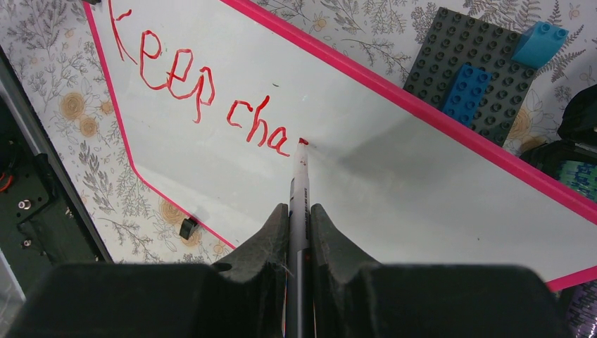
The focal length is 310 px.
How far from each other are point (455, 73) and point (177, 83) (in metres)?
0.302

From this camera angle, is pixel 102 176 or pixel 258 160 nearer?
pixel 258 160

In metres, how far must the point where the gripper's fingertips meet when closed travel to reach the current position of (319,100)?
0.059

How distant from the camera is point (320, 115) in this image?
16.9 centimetres

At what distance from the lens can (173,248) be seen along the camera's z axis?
399mm

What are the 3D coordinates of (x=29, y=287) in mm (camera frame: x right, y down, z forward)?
(-381, 161, 422)

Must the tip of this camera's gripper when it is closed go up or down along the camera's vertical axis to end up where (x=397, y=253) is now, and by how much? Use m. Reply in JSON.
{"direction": "down", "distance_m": 0.038}

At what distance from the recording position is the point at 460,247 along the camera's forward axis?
178mm

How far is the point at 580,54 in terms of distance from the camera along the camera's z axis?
1.111ft

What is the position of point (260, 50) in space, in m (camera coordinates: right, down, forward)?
(-0.022, -0.065, 0.162)

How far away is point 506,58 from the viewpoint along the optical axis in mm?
341

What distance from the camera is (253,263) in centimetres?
7.7

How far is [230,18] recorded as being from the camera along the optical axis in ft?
0.521

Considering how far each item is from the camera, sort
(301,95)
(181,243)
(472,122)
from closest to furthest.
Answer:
(301,95) < (472,122) < (181,243)

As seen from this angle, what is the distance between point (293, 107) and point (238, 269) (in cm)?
12.0

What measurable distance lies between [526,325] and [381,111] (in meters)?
0.127

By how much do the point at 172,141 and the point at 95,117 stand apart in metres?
0.234

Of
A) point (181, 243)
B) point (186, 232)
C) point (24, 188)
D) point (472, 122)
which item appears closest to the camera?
point (472, 122)

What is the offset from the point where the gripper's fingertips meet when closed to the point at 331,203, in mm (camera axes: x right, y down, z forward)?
(22, 4, 64)

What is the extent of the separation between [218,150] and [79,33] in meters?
0.364

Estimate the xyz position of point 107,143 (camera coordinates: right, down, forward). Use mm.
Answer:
(-270, -41, 420)

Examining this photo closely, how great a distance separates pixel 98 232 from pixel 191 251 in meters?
0.140

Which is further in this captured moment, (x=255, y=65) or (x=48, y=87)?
(x=48, y=87)

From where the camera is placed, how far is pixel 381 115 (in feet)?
0.487

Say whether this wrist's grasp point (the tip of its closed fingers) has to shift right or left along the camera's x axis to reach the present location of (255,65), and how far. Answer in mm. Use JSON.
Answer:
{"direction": "left", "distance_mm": 25}

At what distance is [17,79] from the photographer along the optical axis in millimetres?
449
